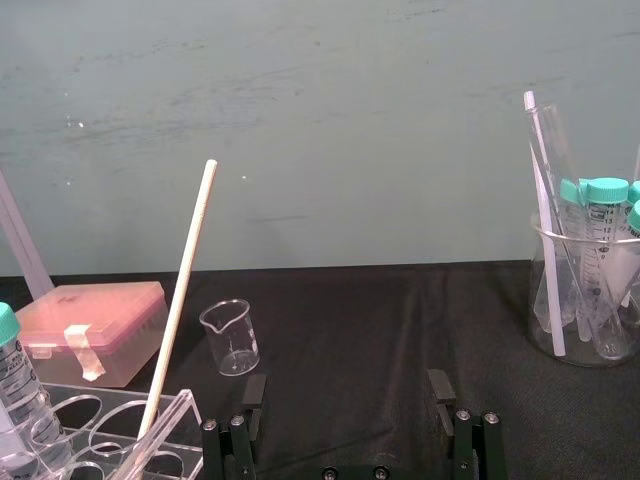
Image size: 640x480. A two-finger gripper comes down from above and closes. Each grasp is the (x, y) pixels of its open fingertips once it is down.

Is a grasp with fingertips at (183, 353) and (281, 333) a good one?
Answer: Yes

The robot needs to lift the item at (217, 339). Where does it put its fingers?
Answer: [[195, 355], [269, 331]]

